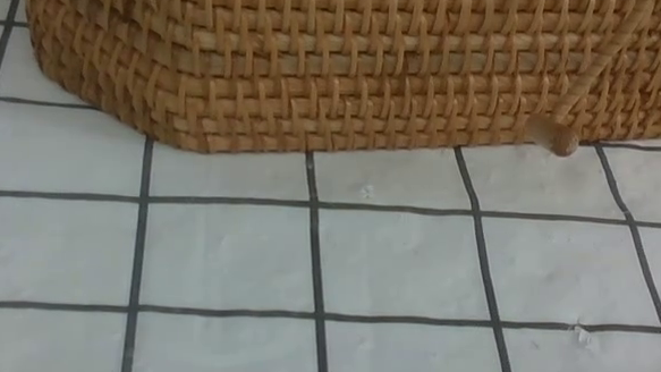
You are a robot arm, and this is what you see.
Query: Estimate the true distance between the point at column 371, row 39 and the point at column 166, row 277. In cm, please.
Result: ~8.5 cm.
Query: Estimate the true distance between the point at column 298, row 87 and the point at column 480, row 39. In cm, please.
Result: ~5.2 cm.
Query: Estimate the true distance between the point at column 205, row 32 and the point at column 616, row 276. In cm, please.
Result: ~13.2 cm.
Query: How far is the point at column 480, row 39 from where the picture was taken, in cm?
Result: ~28.9 cm.
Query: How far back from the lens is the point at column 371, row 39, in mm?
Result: ~281 mm.
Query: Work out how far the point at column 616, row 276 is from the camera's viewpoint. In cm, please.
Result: ~28.8 cm.
